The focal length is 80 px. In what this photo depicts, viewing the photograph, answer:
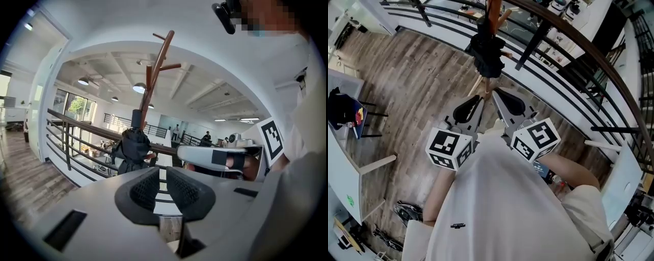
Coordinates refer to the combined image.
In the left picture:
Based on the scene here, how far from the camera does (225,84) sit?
226.1 centimetres

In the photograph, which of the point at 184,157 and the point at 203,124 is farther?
the point at 203,124

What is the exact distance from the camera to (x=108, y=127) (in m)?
5.552

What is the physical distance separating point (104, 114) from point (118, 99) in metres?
1.762

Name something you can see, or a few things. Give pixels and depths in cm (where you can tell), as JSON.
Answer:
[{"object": "umbrella", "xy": [134, 148], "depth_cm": 23.1}, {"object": "rack pole", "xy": [152, 82]}]

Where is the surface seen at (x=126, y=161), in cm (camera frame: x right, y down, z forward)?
(-12.2, 10.7, 23.5)

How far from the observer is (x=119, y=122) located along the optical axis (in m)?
5.667

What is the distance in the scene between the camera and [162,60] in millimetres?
270

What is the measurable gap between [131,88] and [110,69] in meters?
2.067

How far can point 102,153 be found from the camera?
5.092 meters

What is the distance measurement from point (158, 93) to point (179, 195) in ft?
19.337

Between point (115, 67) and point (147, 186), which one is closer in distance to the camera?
point (147, 186)

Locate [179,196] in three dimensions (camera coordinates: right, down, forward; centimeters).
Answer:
(2.1, 8.3, 7.6)

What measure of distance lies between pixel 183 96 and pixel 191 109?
1398 millimetres

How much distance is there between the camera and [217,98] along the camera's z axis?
3.584 meters

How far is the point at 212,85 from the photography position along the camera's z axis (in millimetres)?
2810

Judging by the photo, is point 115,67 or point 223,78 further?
point 115,67

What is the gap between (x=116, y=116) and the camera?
5.533 meters
